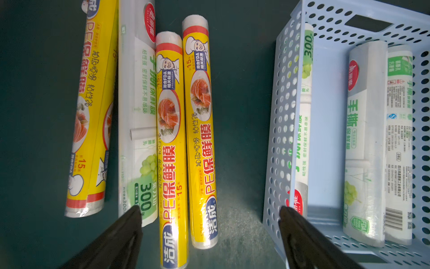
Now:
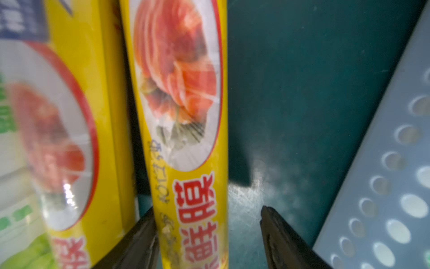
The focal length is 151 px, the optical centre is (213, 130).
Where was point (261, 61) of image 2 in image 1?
[228, 95]
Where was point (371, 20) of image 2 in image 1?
[260, 81]
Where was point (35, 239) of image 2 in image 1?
[155, 153]
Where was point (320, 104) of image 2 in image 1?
[252, 108]
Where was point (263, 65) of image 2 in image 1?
[229, 96]
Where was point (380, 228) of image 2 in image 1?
[276, 142]
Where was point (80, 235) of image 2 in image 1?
[174, 144]
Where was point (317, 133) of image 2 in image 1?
[254, 119]
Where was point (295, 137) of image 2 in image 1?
[246, 121]
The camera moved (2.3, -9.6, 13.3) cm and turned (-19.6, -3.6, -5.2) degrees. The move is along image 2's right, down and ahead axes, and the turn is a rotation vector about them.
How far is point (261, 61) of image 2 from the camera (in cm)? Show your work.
Same point in image 1: (228, 95)
Lens distortion: small, but non-square pixels can throw off triangulation
Estimated depth ≈ 8.4 cm
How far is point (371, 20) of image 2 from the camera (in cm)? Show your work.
Same point in image 1: (260, 81)
Lens distortion: small, but non-square pixels can throw off triangulation
Estimated depth ≈ 8.1 cm
